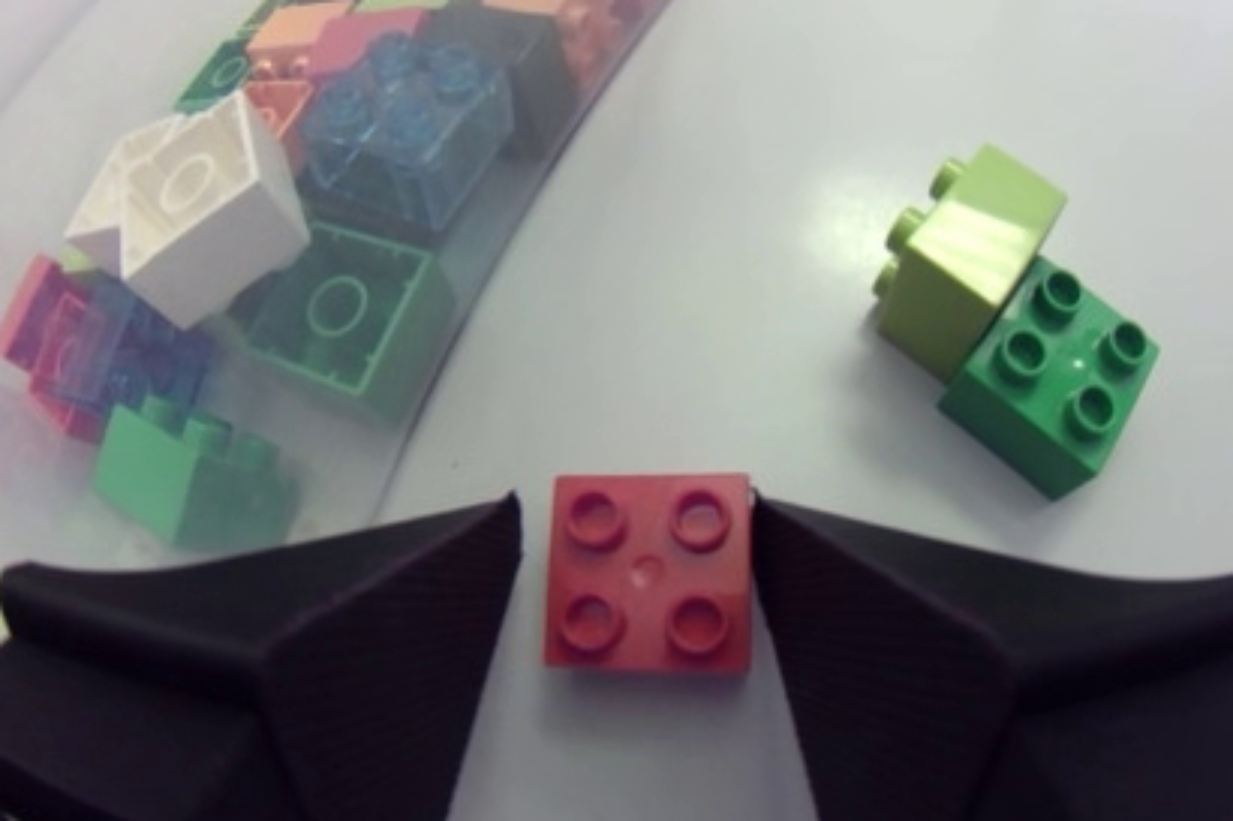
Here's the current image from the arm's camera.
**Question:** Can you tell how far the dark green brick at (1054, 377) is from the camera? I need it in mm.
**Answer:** 101 mm

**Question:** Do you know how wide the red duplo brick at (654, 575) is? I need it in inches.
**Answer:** 1.2 in

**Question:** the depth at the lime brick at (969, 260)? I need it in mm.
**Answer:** 101 mm

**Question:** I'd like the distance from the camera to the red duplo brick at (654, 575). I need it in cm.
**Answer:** 10.1 cm

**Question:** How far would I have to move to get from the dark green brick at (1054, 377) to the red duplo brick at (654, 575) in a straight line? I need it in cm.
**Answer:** 7.5 cm

